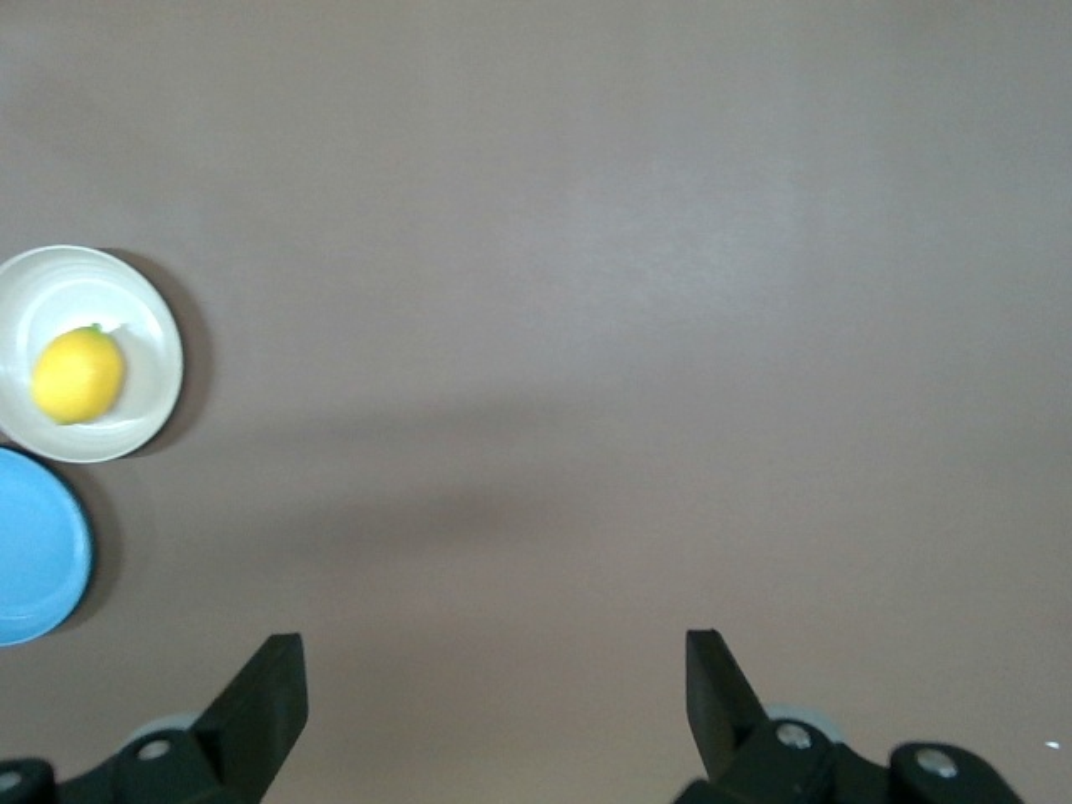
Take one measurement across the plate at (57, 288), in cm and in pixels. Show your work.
True size ≈ 19.5 cm
Opposite edges: (91, 248), (91, 461)
Apparent size = 461 - 248 = 213 px
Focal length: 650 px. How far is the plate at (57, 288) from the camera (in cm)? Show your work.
Depth = focal length * true size / apparent size = 650 * 19.5 / 213 = 59.5 cm
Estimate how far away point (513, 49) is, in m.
0.57
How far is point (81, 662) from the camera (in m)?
0.65
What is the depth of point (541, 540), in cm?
61.9
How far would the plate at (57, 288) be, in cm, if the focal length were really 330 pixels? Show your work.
Depth = focal length * true size / apparent size = 330 * 19.5 / 213 = 30.2 cm
